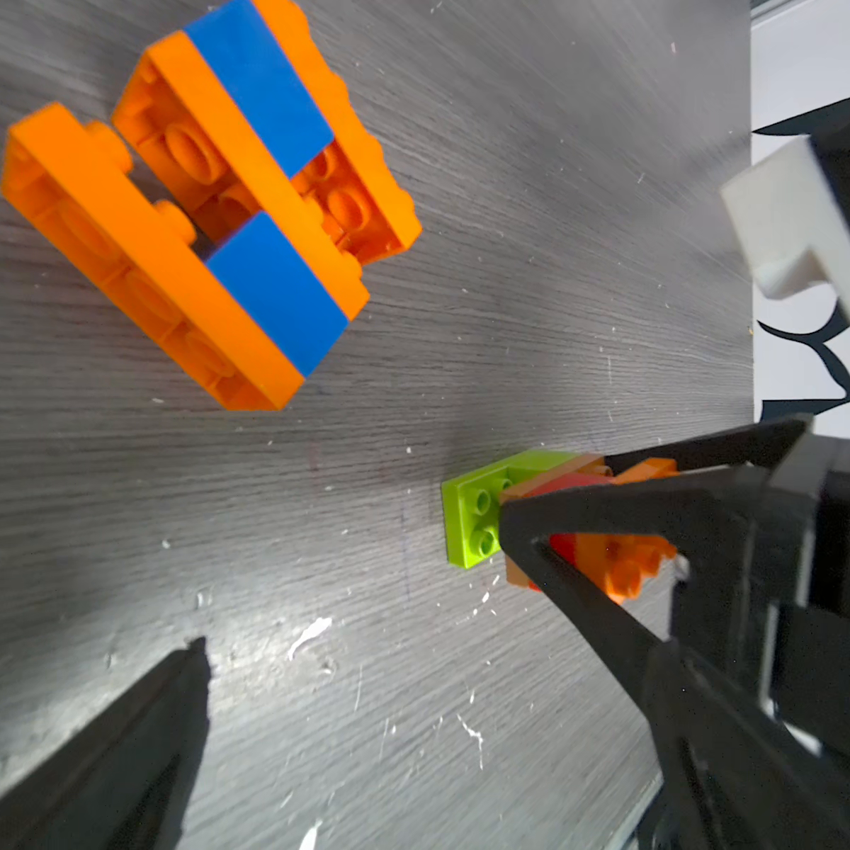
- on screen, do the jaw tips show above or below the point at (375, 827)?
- above
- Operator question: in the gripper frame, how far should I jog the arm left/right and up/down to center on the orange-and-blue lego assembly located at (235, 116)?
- left by 1.5 in, up by 3.7 in
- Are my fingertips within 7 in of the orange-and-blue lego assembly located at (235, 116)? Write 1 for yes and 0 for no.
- 1
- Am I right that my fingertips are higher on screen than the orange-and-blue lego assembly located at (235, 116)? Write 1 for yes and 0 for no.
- 0
